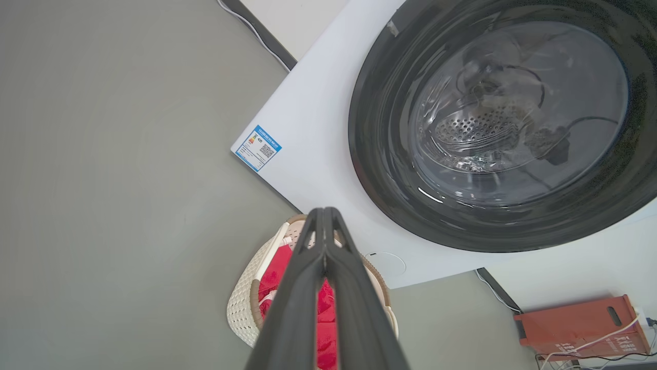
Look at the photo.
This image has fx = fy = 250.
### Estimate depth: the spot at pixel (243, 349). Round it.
About 17 inches

